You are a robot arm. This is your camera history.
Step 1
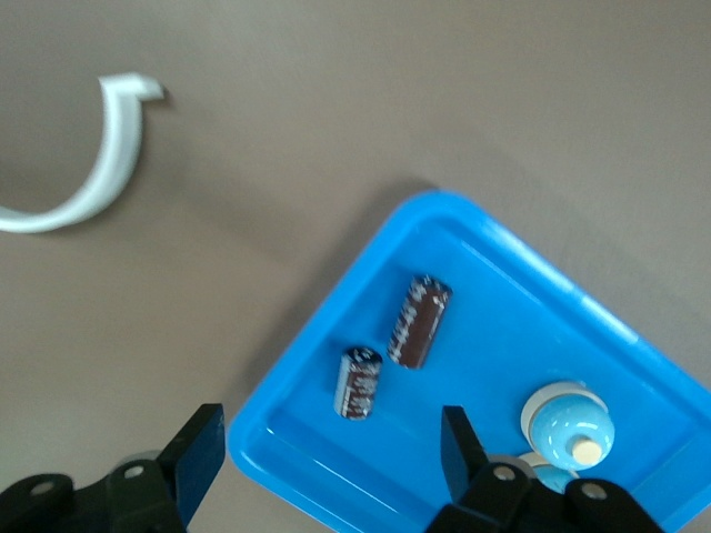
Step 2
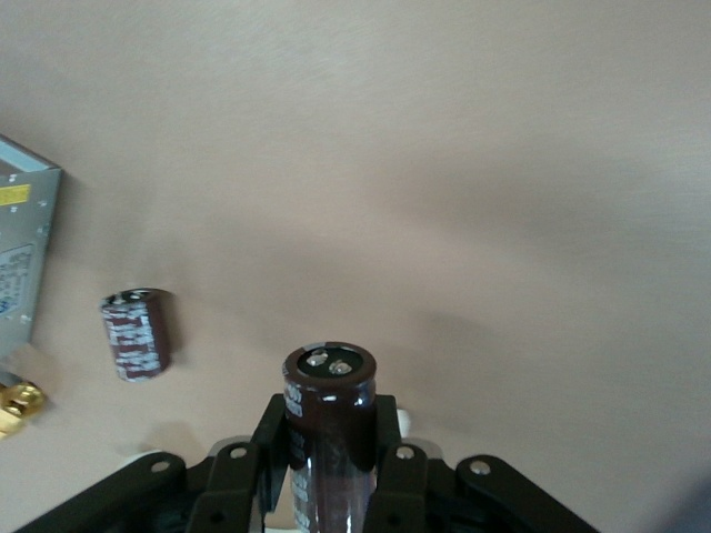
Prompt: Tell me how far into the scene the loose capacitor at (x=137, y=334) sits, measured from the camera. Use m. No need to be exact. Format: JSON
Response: {"result_m": 0.23}

